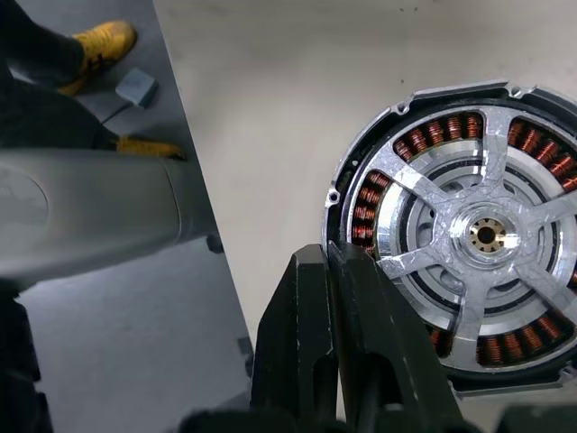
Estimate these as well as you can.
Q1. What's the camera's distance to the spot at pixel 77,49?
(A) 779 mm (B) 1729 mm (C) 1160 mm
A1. (A)

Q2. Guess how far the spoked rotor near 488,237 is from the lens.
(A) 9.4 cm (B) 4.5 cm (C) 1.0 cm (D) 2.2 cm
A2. (A)

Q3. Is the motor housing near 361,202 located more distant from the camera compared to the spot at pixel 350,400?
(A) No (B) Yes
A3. (B)

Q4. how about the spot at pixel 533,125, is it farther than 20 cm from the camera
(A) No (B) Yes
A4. (A)

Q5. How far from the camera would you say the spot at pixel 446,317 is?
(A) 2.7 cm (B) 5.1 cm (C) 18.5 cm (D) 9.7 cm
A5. (D)

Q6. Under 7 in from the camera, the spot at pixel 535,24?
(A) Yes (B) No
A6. (A)

